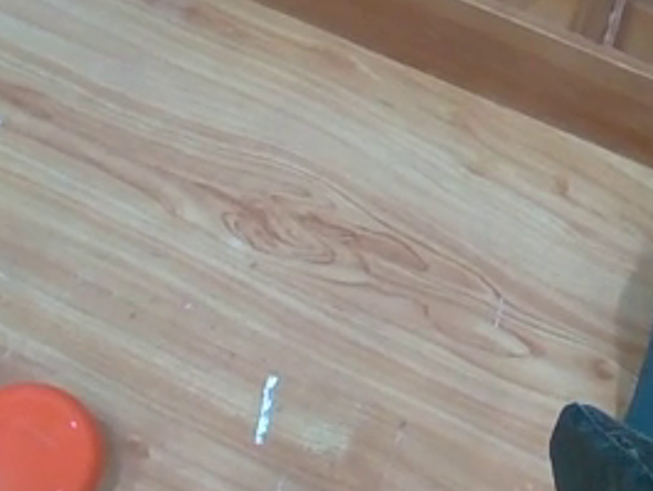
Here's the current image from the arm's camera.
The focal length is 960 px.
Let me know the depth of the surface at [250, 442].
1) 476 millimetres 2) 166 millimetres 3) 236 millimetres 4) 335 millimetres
4

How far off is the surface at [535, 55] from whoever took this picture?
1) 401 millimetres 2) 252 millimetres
1

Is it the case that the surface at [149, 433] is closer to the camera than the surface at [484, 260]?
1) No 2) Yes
2

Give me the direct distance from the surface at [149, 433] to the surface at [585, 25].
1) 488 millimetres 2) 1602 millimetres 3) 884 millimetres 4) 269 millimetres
4

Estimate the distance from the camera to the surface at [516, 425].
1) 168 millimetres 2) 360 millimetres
2

